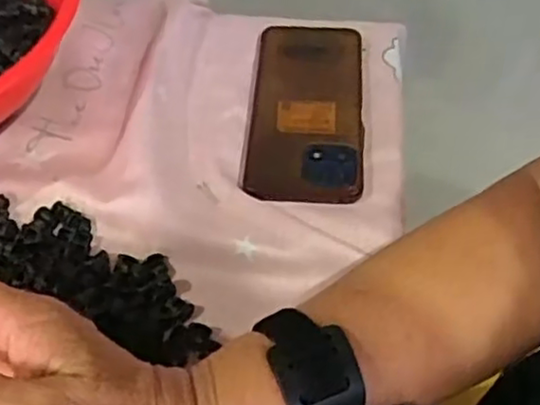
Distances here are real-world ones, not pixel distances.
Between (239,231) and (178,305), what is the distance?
0.182 feet

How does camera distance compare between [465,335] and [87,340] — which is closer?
[87,340]

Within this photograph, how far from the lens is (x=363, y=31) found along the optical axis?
20.25 inches

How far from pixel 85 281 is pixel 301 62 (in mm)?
225

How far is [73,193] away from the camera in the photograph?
41.2 cm

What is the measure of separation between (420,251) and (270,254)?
0.304 feet

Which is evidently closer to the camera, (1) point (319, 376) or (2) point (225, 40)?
(1) point (319, 376)

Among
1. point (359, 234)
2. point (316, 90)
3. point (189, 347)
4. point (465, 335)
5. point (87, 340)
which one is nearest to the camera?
point (87, 340)

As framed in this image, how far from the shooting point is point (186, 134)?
44.7 centimetres

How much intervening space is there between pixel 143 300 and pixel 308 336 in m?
0.11

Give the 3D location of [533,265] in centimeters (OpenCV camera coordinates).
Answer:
(12.9, 3.0, 32.0)

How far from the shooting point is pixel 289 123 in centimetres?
44.8

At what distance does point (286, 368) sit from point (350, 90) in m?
0.23

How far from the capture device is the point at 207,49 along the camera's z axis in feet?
1.62

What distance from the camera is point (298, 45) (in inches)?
19.81

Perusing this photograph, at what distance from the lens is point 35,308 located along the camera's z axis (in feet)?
0.87

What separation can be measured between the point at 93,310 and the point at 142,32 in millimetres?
239

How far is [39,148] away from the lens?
1.462 ft

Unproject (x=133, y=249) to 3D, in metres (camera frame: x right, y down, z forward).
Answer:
(-0.080, 0.028, 0.394)

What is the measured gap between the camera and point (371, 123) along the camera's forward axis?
0.45 metres

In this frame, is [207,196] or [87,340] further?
[207,196]

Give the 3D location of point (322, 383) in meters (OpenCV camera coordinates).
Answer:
(0.023, 0.078, 0.287)

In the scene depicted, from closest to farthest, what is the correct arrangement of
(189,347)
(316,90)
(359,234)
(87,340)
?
(87,340) < (189,347) < (359,234) < (316,90)
